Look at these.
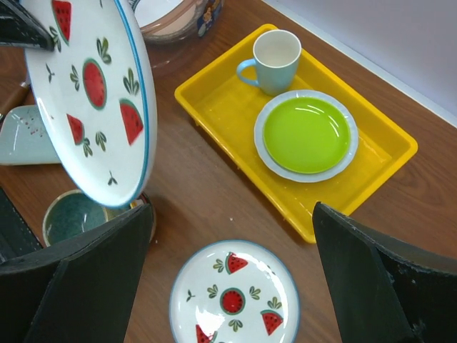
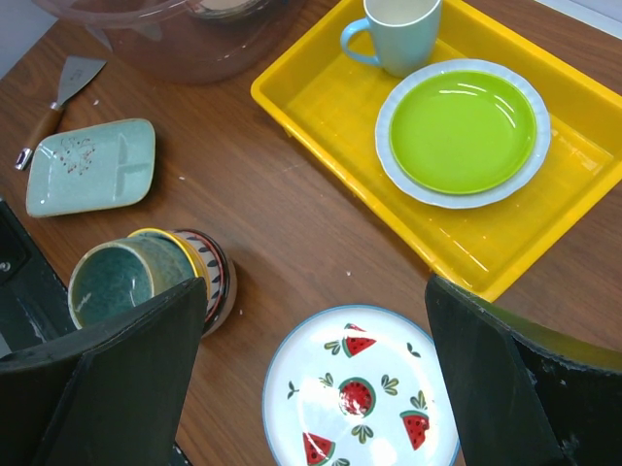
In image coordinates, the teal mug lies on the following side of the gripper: left.
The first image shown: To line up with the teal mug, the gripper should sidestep left.
